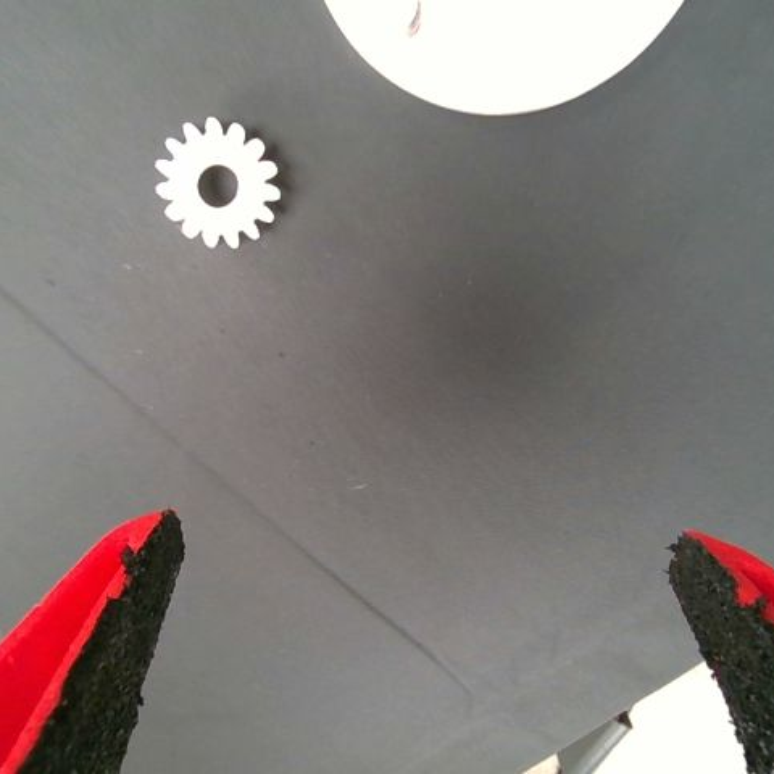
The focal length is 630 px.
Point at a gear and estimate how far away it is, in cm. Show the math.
Location: (207, 149)
Endpoints: (172, 137), (255, 221)
Size in the image = sqrt((255 - 172)^2 + (221 - 137)^2) = 118 px
Actual size ≈ 3.7 cm
Distance = focal length * actual size / size in the image = 630 * 3.7 / 118 = 19.8 cm
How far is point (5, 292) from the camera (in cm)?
24.8
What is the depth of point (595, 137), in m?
0.23
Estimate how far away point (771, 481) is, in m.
0.27
